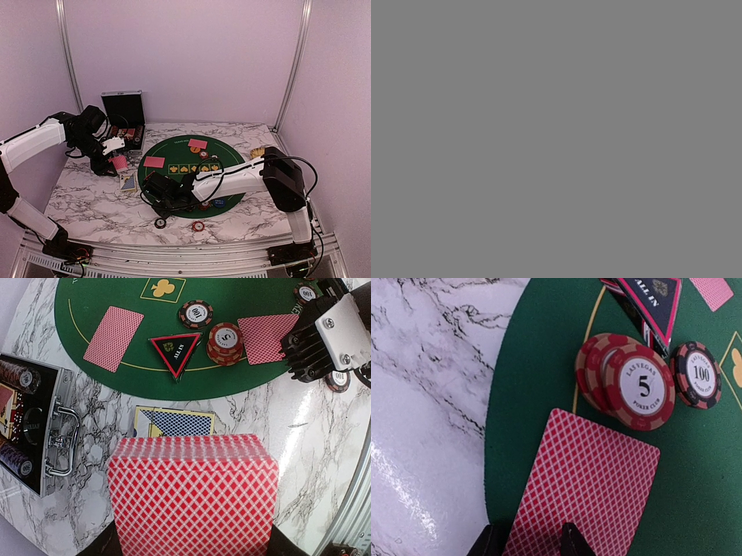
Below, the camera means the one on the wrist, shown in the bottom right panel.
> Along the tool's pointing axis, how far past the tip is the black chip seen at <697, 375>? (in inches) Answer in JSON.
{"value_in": 1.7}
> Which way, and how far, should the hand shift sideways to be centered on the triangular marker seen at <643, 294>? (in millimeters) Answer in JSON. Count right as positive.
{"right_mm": 62}
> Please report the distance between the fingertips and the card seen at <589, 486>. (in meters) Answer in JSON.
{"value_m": 0.034}
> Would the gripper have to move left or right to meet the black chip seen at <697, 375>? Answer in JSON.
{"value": "right"}
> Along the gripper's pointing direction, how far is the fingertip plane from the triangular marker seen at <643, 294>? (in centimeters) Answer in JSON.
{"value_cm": 6.3}
